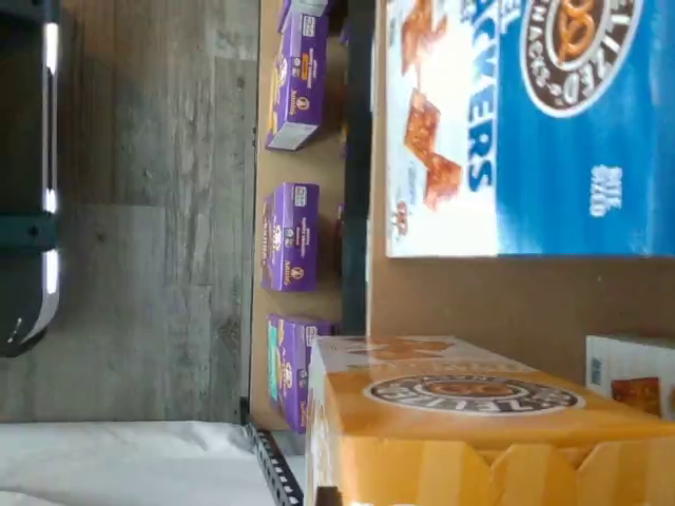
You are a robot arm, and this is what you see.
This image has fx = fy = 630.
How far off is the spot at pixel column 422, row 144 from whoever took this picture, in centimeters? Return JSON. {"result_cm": 29.9}
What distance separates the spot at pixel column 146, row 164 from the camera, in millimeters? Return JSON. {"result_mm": 1011}
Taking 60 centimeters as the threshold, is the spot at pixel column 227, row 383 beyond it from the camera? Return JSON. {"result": true}
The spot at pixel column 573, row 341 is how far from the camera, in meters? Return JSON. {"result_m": 0.385}
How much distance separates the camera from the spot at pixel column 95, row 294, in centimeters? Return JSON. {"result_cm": 99.1}
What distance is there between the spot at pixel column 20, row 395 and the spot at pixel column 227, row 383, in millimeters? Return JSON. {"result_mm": 305}
